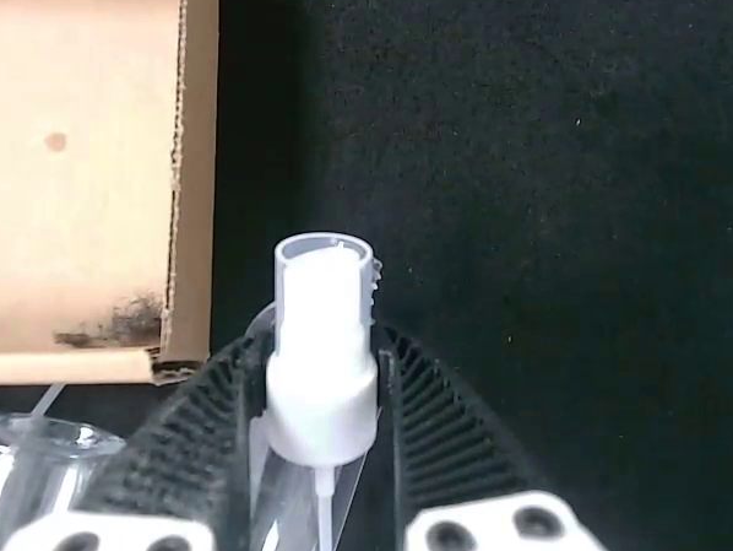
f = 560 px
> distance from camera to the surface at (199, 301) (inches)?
5.9 inches
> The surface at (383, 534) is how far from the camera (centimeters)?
16.4 centimeters
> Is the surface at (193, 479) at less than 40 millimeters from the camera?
no
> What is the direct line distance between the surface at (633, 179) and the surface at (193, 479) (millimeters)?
160 millimeters
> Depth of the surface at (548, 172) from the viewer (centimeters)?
18.2 centimeters
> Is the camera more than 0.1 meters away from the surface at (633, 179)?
yes
